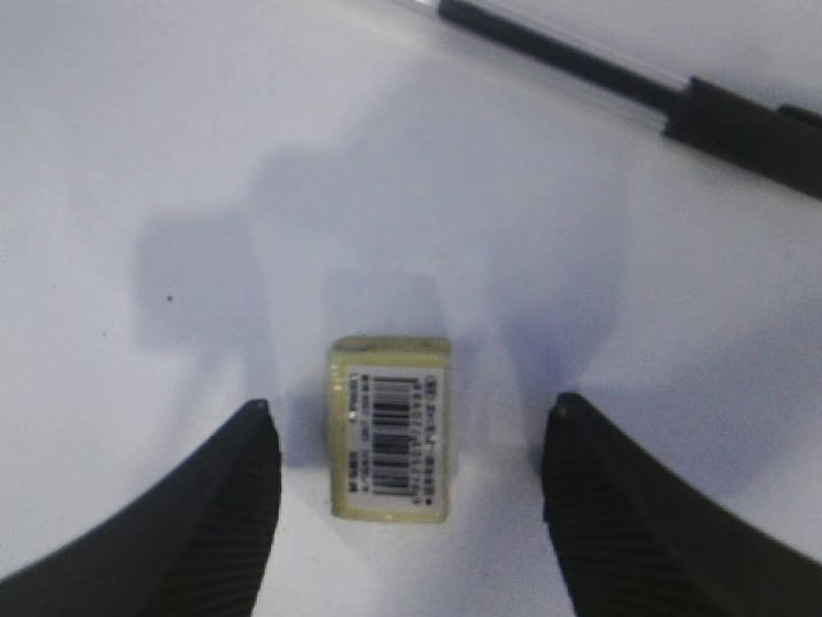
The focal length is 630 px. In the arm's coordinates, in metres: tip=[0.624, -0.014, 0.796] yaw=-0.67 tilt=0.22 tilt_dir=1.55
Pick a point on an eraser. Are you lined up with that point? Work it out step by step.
Eraser: at (389, 442)
Where the gripper would land: (407, 416)
Error right in the image ≈ -0.002 m
Error up in the image ≈ -0.001 m
Image right, in the arm's axes = (cos(yaw), sin(yaw)) = (cos(-0.67), sin(-0.67)) = (0.784, -0.621)
Image up, in the arm's axes = (-sin(yaw), cos(yaw)) = (0.621, 0.784)
Move = error right * image right + error up * image up = -0.002 * (0.784, -0.621) + (-0.001) * (0.621, 0.784) = (-0.002, 0.000) m
Goal = tip + move = (0.624, -0.014) + (-0.002, 0.000) = (0.622, -0.014) m
Distance to move = sqrt((-0.002)^2 + 0.000^2) = 0.002 m
Lined up (within 0.02 m)? 0.002 < 0.02, so yes
